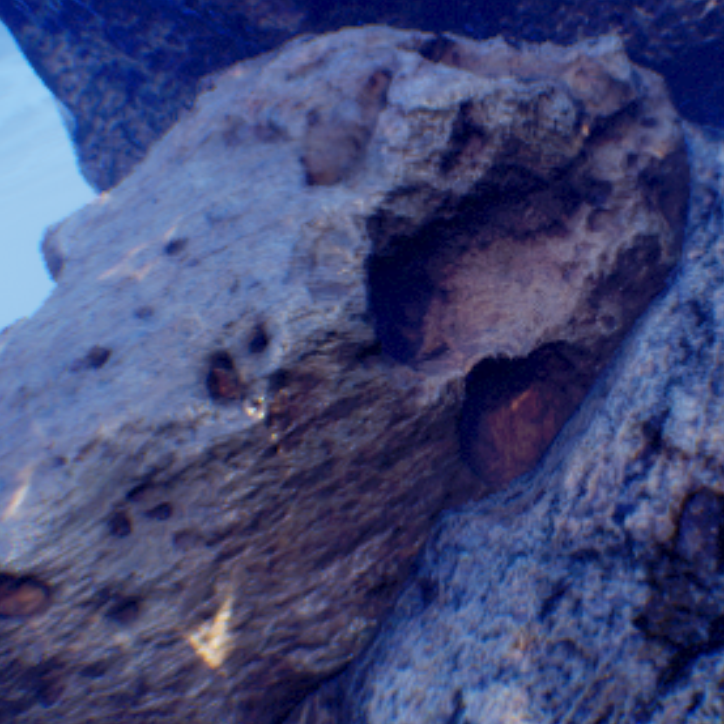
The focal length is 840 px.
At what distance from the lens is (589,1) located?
4064mm

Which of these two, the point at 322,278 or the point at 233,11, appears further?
the point at 233,11

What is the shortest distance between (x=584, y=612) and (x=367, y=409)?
1.09 m

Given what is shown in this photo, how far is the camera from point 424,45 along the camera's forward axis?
148 inches

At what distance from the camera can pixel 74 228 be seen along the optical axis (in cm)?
411

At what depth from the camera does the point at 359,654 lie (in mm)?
3221

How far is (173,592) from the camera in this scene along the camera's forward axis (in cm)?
319

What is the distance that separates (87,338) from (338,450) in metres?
1.08

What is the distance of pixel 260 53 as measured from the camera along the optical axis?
14.4ft

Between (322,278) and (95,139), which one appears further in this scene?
(95,139)

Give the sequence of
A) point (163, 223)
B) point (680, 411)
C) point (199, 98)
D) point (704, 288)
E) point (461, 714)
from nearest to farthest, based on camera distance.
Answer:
point (461, 714)
point (680, 411)
point (704, 288)
point (163, 223)
point (199, 98)

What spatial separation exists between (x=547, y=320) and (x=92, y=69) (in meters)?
3.14

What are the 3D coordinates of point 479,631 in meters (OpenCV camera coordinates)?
(0.40, 0.86, 2.71)

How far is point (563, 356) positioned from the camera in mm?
3583

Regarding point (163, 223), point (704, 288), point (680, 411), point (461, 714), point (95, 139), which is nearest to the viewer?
point (461, 714)

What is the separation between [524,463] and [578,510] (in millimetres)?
749

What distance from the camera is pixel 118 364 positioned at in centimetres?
329

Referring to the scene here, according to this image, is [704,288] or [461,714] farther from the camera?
[704,288]

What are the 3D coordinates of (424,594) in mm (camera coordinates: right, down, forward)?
(258, 853, 3155)

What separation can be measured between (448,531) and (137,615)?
1130mm

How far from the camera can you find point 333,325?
10.0ft

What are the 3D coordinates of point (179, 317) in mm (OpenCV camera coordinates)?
(-639, -175, 3283)

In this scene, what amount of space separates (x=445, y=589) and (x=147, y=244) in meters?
1.85
